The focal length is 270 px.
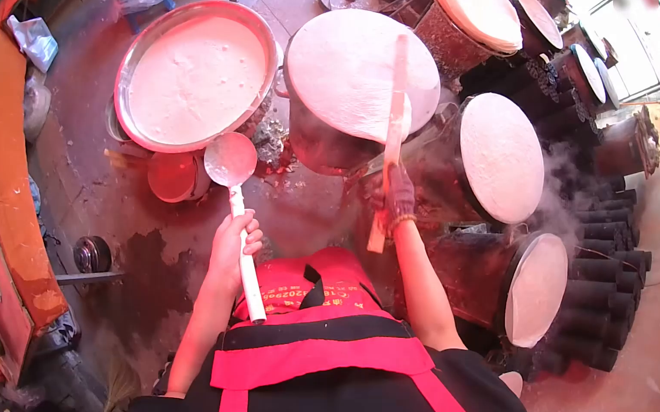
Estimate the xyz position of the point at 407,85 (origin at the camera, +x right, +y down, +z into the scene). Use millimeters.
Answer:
(179, -276, 545)

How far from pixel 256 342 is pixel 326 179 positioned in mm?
1122

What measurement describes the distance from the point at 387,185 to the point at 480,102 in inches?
15.38

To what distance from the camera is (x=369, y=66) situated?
53.6cm

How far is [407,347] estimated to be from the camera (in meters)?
0.26

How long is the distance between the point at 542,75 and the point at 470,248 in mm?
1001

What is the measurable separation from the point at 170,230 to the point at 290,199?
0.65 meters

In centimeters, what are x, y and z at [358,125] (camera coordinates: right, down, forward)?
(6.0, -16.8, 53.6)

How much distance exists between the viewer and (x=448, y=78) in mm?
935

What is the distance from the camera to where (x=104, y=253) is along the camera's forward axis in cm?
97.7

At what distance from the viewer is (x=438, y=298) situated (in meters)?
0.40

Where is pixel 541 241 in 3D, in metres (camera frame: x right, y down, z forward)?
(0.633, 0.113, 0.605)

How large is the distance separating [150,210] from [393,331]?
4.296 feet

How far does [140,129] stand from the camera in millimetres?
597

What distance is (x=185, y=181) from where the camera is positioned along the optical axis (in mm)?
984

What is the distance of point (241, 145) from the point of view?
0.45m

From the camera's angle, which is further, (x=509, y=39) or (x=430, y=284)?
(x=509, y=39)

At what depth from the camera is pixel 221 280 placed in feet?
1.05

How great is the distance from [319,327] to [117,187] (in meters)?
1.38
